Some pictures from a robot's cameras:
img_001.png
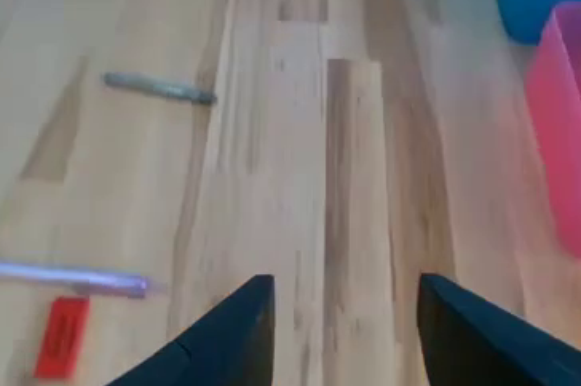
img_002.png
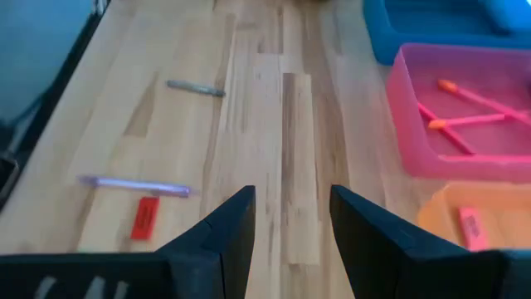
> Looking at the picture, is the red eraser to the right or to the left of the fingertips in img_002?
left
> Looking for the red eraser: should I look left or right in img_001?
left
